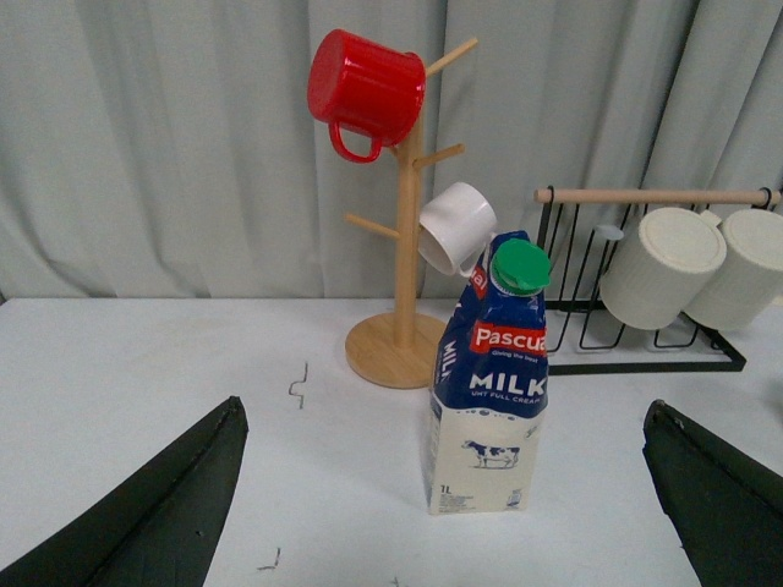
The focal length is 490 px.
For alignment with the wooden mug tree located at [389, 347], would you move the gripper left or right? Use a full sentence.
Relative to the end effector, the wooden mug tree located at [389, 347] falls on the left.
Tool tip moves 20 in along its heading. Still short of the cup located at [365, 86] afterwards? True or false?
False
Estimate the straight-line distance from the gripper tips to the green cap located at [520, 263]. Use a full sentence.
The green cap located at [520, 263] lies roughly 7 in from the fingertips.
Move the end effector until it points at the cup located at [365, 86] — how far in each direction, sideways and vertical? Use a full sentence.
The horizontal and vertical correction to target the cup located at [365, 86] is 1 in left and 1 in up.
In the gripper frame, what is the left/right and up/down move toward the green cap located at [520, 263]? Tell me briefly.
Shift 2 in right and 2 in down.
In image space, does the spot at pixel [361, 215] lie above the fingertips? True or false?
True.
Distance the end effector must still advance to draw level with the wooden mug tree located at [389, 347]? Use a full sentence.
The fingertips would draw level with the wooden mug tree located at [389, 347] after a forward move of 14 in.
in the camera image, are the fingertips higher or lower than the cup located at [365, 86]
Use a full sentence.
The fingertips are lower in the camera image.
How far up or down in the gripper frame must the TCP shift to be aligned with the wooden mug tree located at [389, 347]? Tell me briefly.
Go 9 in down.
